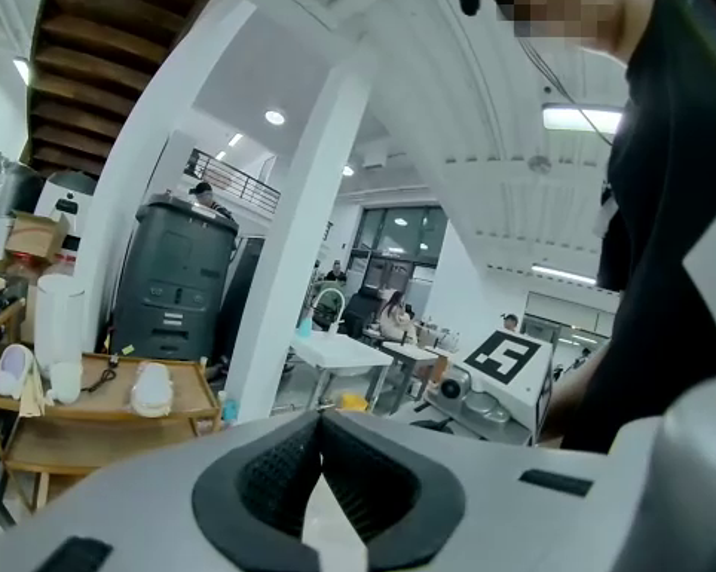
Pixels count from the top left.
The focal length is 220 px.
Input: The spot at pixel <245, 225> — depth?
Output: about 545.4cm
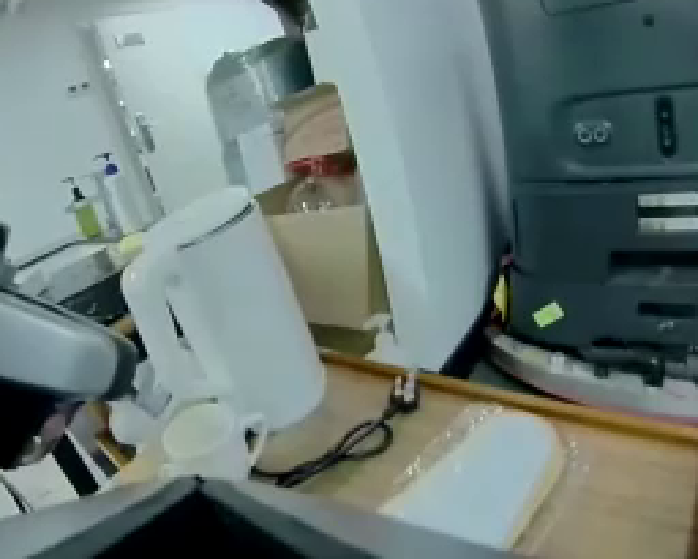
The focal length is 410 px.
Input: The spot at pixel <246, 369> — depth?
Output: about 43.0cm
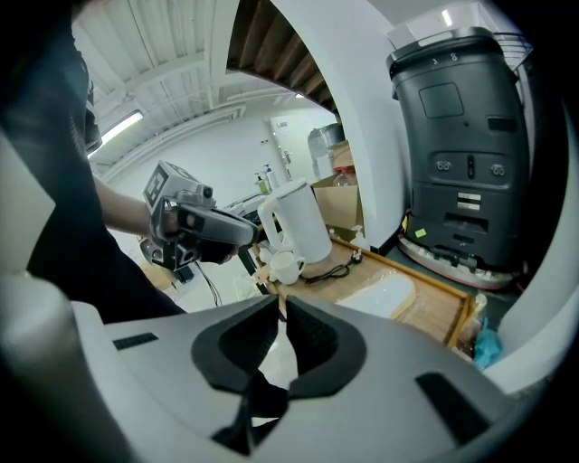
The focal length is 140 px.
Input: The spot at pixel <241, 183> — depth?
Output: about 292.0cm
